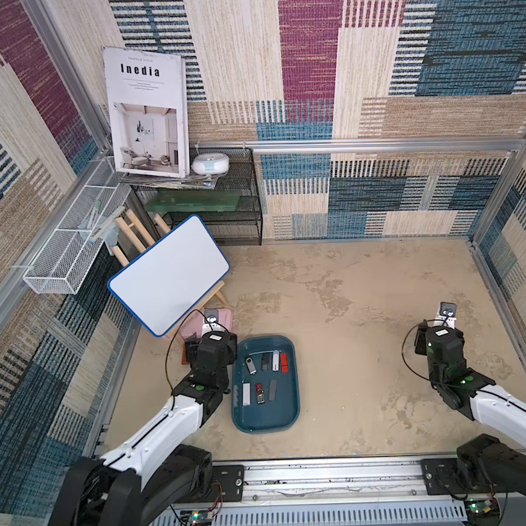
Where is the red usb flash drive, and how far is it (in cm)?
(285, 368), 91.0 cm
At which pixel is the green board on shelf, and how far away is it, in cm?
(164, 200), 101.2 cm
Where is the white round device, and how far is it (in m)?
(206, 163), 0.884 m
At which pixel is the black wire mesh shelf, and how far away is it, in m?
(231, 214), 1.171 m
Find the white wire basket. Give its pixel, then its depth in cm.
(58, 269), 70.9 cm
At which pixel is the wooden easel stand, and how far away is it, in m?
(136, 241), 0.825 m
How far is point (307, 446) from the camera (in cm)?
80.7
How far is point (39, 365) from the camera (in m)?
0.714
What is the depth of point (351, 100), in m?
0.881
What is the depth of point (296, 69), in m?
0.814
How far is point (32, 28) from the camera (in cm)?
71.0
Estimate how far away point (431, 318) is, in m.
1.026
